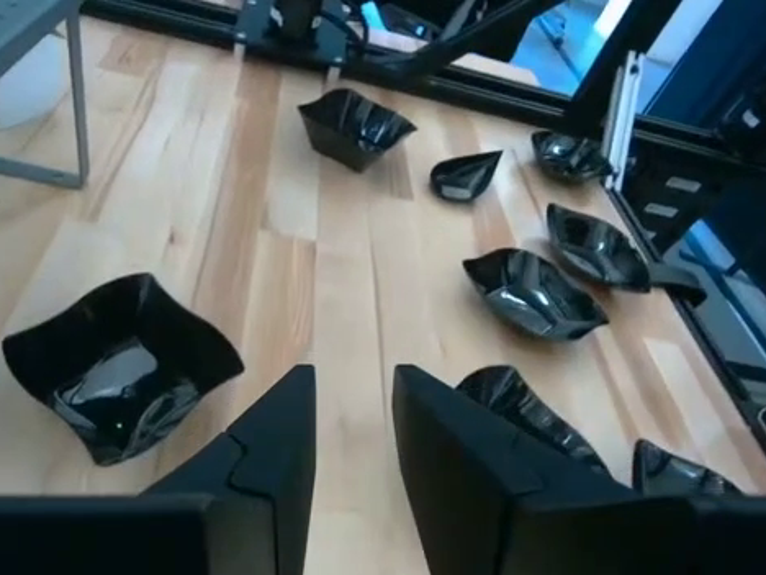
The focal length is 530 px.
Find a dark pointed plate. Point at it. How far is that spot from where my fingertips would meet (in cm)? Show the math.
Where the fingertips would meet: pixel (358, 392), depth ≈ 11.0 cm
Dark pointed plate: pixel (532, 295), depth ≈ 37.6 cm
Ahead = object depth - fingertip depth = 37.6 - 11.0 = 26.6 cm
Right of the fingertips ≈ 14.9 cm
Down from the fingertips ≈ -2.2 cm
Distance = √(ahead² + right² + down²) = √(26.6² + 14.9² + (-2.2)²) = 30.6 cm
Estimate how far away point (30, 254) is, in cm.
32.4
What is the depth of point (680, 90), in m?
2.50
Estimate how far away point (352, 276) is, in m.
0.38
